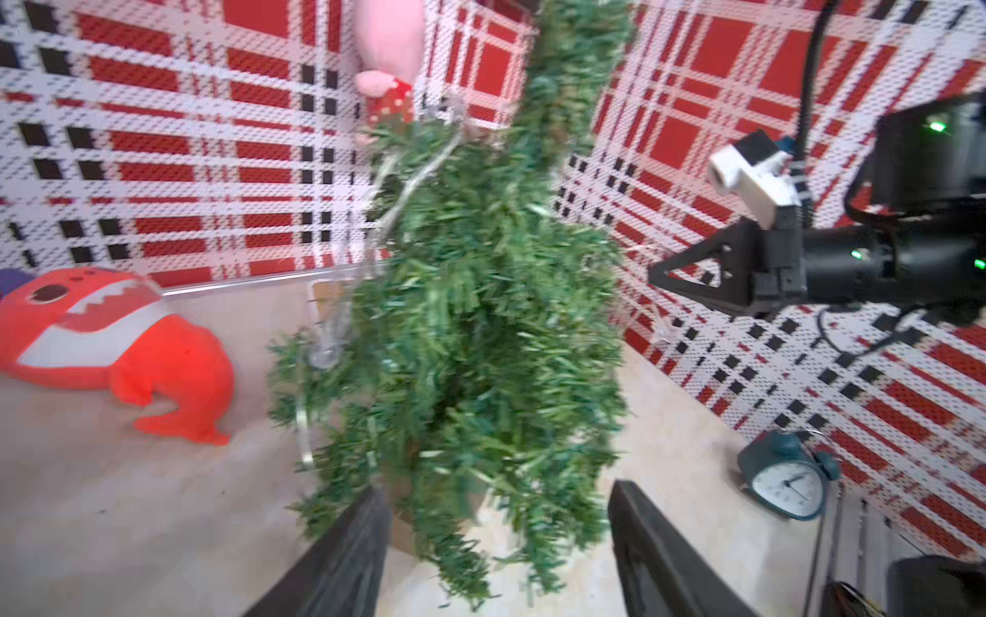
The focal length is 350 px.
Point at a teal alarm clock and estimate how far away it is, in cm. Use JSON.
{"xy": [789, 474], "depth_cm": 44.9}
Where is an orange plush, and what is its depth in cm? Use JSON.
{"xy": [90, 330], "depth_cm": 29.9}
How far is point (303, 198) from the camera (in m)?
0.56
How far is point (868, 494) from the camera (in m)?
0.53
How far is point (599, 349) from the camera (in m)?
0.20
